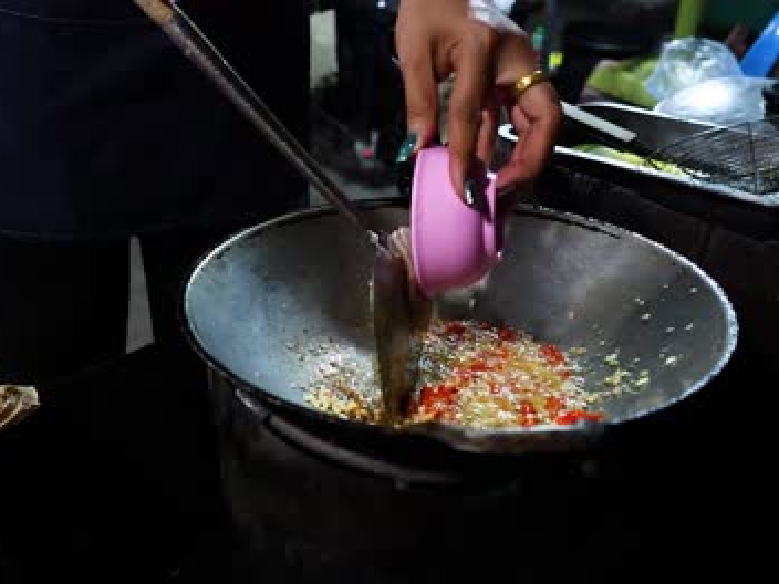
I'd like the distance from the camera to the large metal wok near (534, 290). Round it.

~90 cm

Identify the one closer to the camera: the wire rack near (769, 149) or the wok rim near (441, 428).

the wok rim

camera to the point at (667, 273) distance pls
Round it.

~82 cm

How much distance separates the camera from the point at (56, 113)? Round it.

~85 cm

Can you measure the large metal wok near (534, 290) to the wok rim near (441, 428)? Round it.

~29 cm

Camera distance of the point at (18, 147)? Round it.

~86 cm

i need the depth for the point at (492, 368)
Round it.

~85 cm

